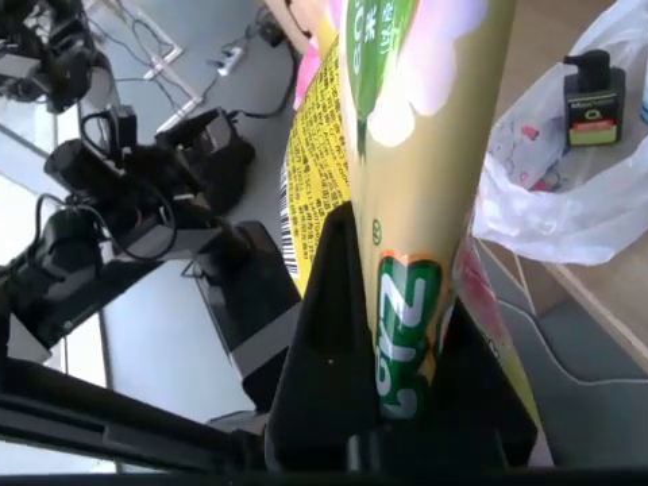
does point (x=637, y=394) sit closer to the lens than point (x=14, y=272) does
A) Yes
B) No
B)

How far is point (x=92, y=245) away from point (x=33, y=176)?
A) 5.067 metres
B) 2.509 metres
B)

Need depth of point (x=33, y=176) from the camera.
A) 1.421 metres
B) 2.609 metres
B)

